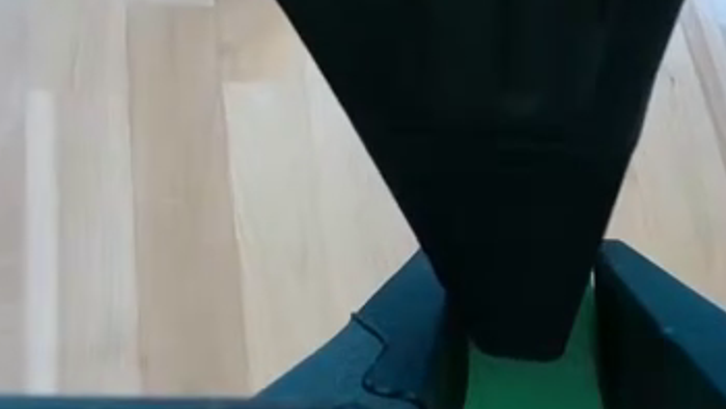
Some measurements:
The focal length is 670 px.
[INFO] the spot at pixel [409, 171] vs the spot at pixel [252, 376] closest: The spot at pixel [409, 171].
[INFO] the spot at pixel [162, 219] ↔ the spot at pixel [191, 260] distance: 27 mm.
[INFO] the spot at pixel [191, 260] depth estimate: 368 mm.
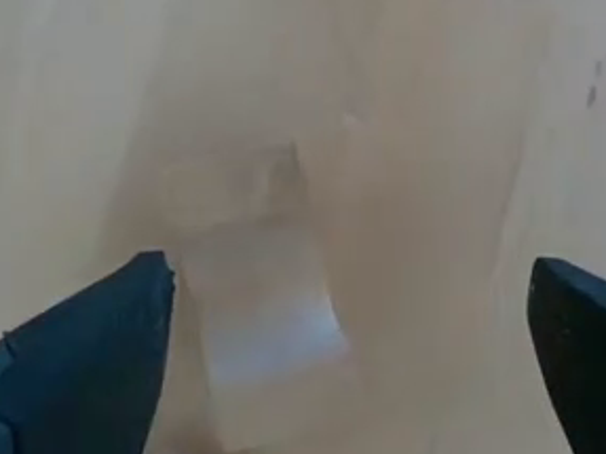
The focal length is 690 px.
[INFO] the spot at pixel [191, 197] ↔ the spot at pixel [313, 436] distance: 67 mm.
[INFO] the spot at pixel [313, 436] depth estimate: 175 mm.
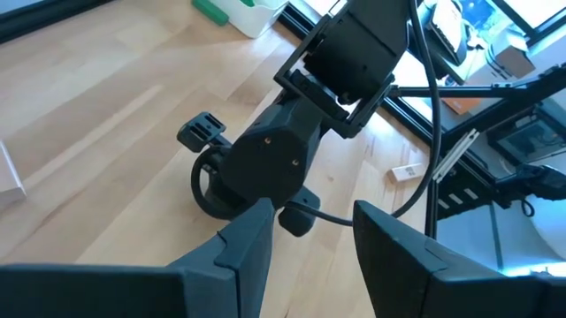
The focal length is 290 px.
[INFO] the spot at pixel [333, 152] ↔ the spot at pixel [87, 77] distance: 421 mm.
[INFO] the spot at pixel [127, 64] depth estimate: 427 mm.
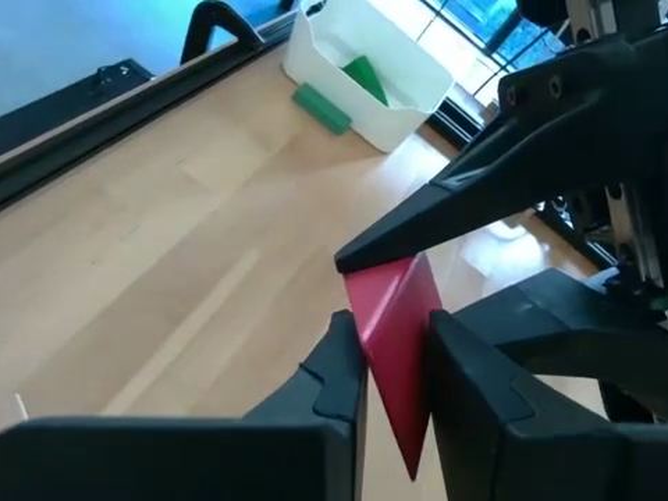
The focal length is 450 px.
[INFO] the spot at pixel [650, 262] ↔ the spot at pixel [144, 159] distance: 402 mm.
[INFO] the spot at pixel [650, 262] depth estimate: 123 mm.
